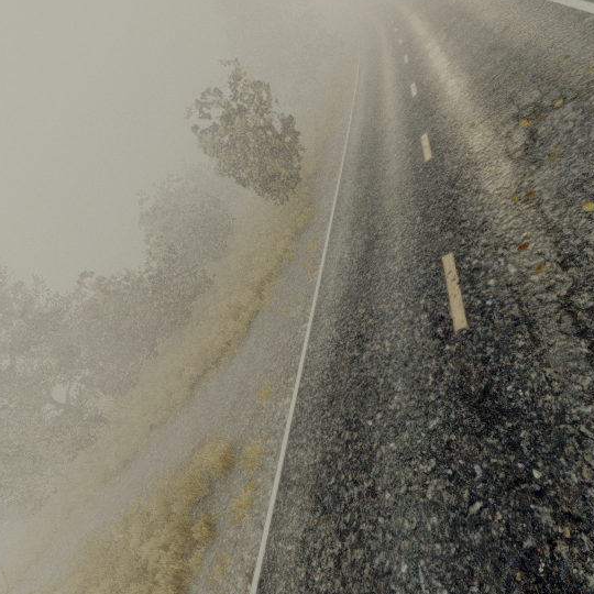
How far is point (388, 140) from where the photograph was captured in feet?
35.5

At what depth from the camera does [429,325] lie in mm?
4902

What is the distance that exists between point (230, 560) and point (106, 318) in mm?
16202

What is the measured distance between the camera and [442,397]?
13.4 ft

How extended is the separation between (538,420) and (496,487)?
704mm

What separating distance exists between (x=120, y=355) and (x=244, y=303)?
12467mm

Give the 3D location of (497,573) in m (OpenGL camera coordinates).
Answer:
(1.58, -2.16, -2.80)

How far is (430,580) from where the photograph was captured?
10.4 ft

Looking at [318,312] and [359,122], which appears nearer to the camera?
[318,312]

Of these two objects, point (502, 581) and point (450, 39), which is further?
point (450, 39)

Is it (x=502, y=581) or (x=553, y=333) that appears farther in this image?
(x=553, y=333)

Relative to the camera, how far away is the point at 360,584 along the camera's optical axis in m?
3.68

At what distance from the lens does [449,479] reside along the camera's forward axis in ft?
11.5

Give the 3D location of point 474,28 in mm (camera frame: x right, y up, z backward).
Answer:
(5578, 8450, -10579)

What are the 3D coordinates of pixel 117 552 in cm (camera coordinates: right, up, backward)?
(-456, -648, -933)

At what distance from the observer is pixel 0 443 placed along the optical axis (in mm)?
15768

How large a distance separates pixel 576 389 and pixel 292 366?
5641mm

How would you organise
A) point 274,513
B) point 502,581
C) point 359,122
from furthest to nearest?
1. point 359,122
2. point 274,513
3. point 502,581

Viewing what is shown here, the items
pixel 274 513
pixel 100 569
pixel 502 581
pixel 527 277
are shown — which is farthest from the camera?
pixel 100 569

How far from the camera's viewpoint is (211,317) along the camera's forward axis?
17489 mm

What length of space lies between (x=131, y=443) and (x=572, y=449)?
16.3 meters

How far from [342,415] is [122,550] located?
8365 millimetres

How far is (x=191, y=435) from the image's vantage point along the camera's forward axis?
439 inches
